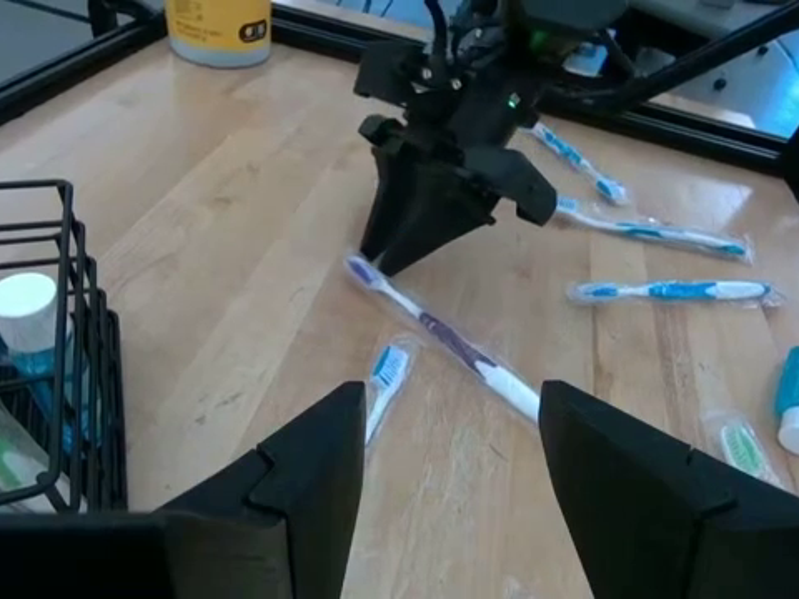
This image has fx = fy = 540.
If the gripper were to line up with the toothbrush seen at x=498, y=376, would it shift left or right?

right

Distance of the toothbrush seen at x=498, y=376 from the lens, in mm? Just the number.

329

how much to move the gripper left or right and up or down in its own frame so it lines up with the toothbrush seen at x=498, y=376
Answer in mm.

right 49, down 98

